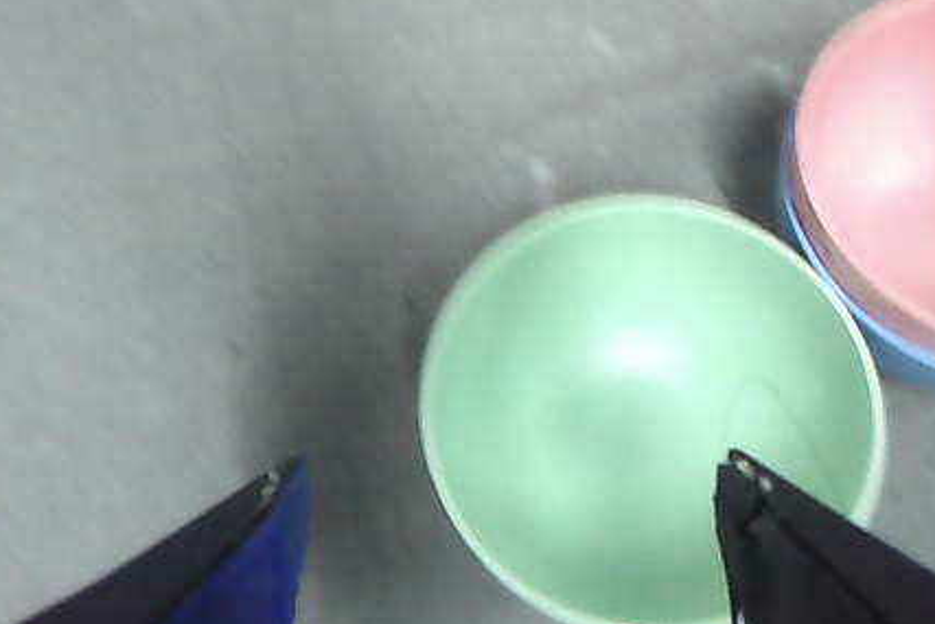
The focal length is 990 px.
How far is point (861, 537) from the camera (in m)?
0.104
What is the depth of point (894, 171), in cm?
42.9
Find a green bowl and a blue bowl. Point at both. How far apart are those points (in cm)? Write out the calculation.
Green bowl: pixel (633, 338), depth ≈ 39.8 cm
Blue bowl: pixel (905, 360), depth ≈ 34.7 cm
Offset across the image ≈ 8.8 cm
Depth offset = 39.8 - 34.7 = 5.1 cm
Total distance = √(offset across the image² + depth offset²) = √(8.8² + 5.1²) = 10.2 cm
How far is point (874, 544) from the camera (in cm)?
10.3
